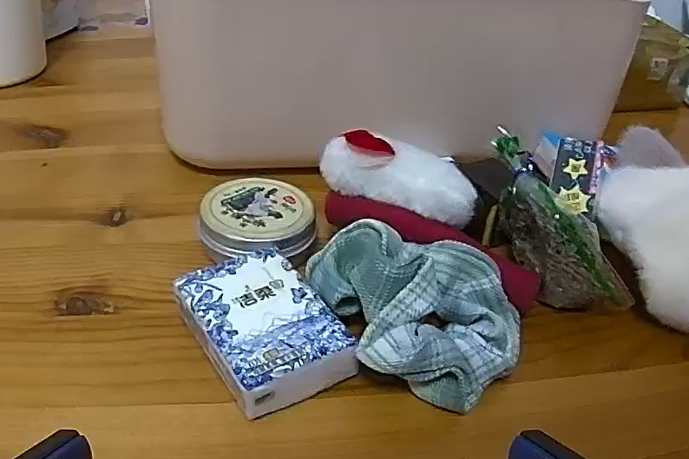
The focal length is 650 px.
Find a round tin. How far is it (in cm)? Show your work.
Pixel: (257, 218)
Edges: (197, 214), (315, 220)
Apparent size = √((315 − 197)² + (220 − 214)²) = 118 px
Actual size ≈ 5.2 cm
Depth = focal length × actual size ÷ apparent size = 650 × 5.2 ÷ 118 = 28.6 cm
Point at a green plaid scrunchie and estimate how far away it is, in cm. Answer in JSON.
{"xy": [426, 313], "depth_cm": 22.6}
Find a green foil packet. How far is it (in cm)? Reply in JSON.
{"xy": [556, 244], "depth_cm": 25.8}
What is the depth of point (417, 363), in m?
0.22
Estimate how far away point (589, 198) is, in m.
0.29
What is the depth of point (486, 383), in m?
0.23
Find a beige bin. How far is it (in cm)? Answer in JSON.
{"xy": [391, 44], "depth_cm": 29.6}
